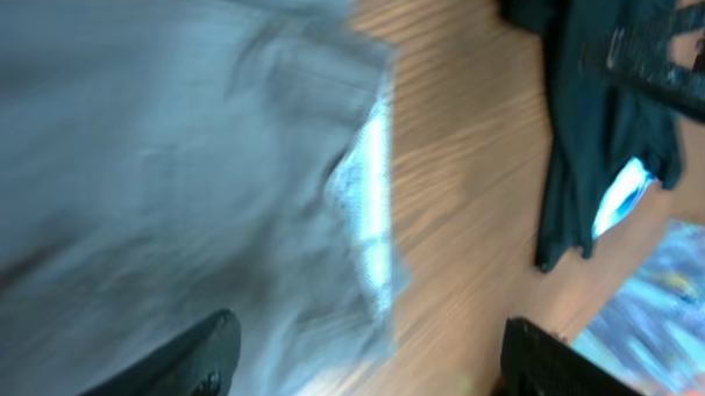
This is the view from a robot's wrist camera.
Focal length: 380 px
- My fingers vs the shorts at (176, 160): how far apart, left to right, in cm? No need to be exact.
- 11 cm left
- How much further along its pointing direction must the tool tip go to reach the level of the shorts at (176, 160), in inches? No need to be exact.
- ~5 in
